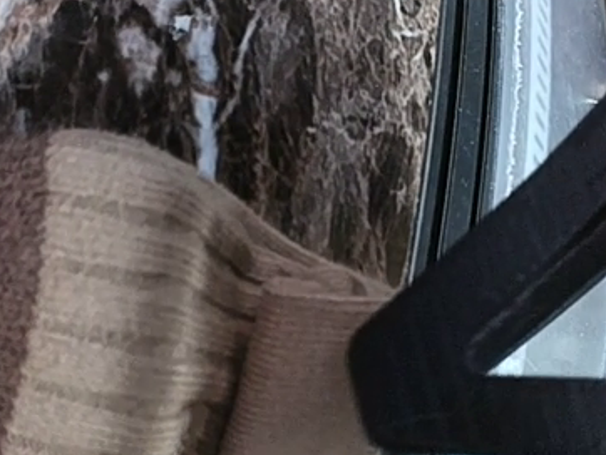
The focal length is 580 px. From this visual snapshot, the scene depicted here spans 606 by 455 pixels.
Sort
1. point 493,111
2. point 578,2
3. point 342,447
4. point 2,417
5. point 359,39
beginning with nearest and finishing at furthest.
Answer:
1. point 2,417
2. point 342,447
3. point 359,39
4. point 493,111
5. point 578,2

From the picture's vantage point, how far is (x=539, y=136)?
10.21 inches

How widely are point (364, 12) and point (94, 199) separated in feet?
0.317

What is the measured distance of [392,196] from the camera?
15.0 cm

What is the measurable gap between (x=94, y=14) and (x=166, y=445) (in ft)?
0.210

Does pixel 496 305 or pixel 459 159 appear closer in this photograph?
pixel 496 305

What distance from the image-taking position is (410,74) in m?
0.158

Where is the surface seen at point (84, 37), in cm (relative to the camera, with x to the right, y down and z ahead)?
(-3.1, -2.8, 7.6)

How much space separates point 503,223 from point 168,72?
2.26 inches

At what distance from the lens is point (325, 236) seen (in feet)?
0.410

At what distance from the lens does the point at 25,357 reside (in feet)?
0.190

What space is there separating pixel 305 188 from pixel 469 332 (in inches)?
2.58

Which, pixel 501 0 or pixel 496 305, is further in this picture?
pixel 501 0

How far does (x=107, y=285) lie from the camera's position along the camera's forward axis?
67 mm

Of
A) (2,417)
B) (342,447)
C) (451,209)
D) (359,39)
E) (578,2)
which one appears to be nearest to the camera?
(2,417)

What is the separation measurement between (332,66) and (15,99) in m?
0.075

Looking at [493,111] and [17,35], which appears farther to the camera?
[493,111]

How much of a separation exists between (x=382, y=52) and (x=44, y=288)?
4.40 inches

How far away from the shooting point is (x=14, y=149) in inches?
2.36

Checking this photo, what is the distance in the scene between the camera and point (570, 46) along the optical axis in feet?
1.085

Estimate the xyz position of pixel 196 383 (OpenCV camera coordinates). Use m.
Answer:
(-0.015, 0.023, 0.081)

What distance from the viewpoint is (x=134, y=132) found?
8.5cm

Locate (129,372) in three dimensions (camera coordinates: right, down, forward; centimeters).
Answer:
(-2.2, 1.8, 6.9)
